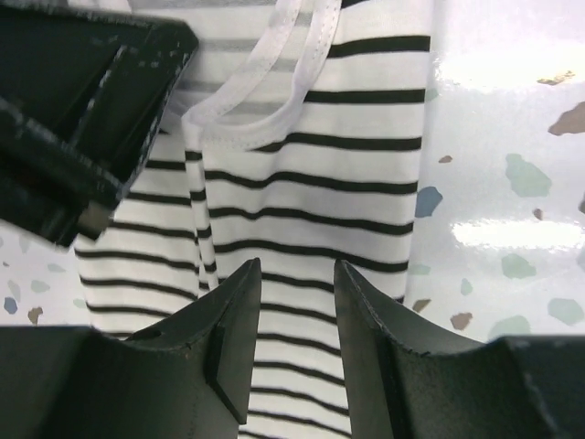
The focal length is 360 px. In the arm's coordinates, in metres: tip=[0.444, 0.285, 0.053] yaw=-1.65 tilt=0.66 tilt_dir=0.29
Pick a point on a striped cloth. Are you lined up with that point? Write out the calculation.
Striped cloth: pixel (283, 165)
Spot straight below the gripper: (314, 245)
Gap right in the image ≈ -0.014 m
Gap up in the image ≈ 0.039 m
Image right, in the arm's axes = (cos(yaw), sin(yaw)) = (cos(-1.65), sin(-1.65)) = (-0.079, -0.997)
Image up, in the arm's axes = (-sin(yaw), cos(yaw)) = (0.997, -0.079)
Move = gap right × image right + gap up × image up = -0.014 × (-0.079, -0.997) + 0.039 × (0.997, -0.079) = (0.040, 0.011) m
Goal = tip + move = (0.444, 0.285) + (0.040, 0.011) = (0.484, 0.296) m
Distance to move = √(0.040² + 0.011²) = 0.041 m
Lined up (within 0.02 m)? 0.041 ≥ 0.02, so no
